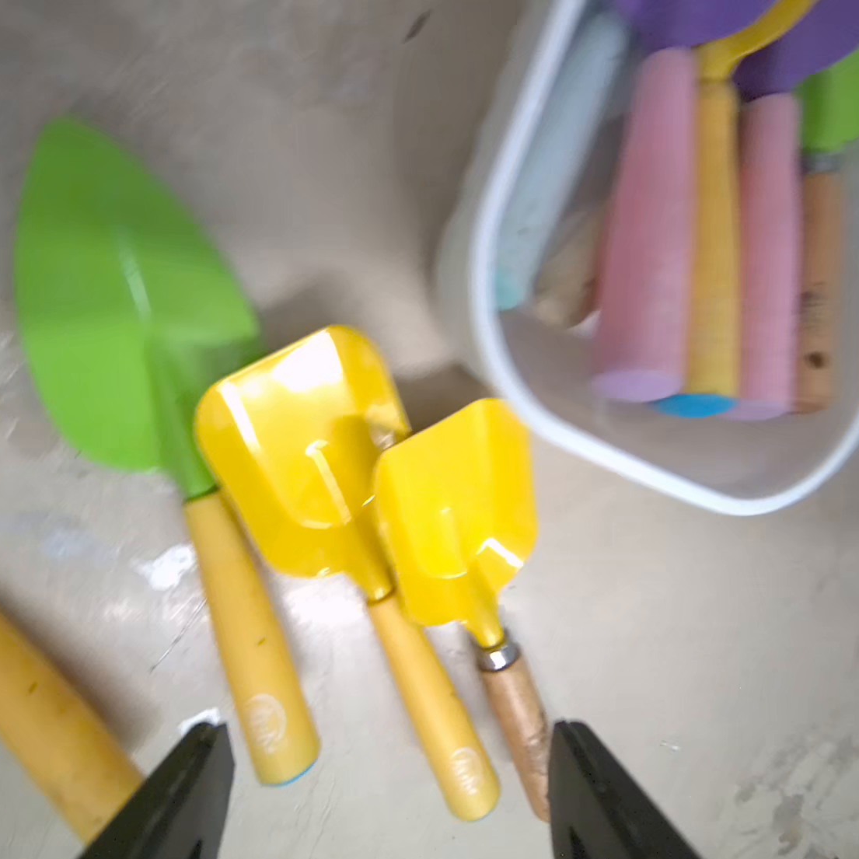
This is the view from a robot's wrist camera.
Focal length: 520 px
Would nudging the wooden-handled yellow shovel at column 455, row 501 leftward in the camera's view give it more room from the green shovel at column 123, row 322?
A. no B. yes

A.

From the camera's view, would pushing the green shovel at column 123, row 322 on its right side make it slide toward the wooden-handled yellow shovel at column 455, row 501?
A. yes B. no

B.

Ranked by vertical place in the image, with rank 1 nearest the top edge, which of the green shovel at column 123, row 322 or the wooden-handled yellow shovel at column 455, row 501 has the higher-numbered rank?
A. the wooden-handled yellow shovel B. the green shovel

A.

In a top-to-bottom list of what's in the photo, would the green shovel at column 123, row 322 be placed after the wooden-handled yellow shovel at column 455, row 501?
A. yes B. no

B.

